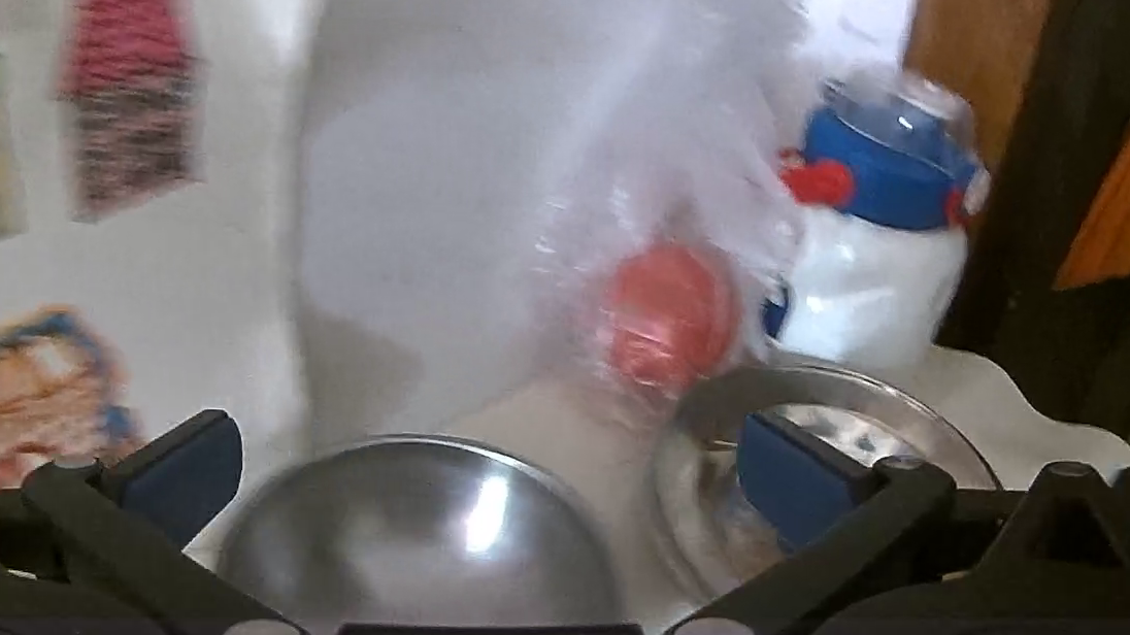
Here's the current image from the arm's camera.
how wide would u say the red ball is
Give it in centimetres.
7.2
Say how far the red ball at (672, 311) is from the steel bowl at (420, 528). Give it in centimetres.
14.5
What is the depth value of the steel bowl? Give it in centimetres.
25.1
